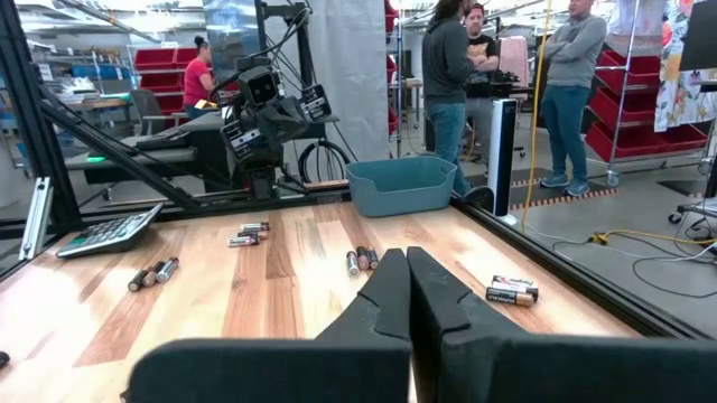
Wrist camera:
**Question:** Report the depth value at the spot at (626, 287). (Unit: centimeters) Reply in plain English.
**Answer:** From the lens, the spot at (626, 287) is about 188.2 centimeters away.

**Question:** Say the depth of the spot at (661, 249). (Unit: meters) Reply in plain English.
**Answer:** The spot at (661, 249) sits 2.266 meters from the camera.

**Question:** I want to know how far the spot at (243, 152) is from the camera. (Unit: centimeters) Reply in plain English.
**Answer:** The distance between the lens and the spot at (243, 152) is 56.1 centimeters.

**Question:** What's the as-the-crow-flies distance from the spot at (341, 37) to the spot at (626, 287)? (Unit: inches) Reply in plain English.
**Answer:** distance from the spot at (341, 37) to the spot at (626, 287) is roughly 83.7 inches

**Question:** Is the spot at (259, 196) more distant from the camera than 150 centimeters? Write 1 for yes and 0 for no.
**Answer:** 0

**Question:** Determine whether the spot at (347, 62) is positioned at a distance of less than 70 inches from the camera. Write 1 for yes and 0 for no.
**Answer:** 0

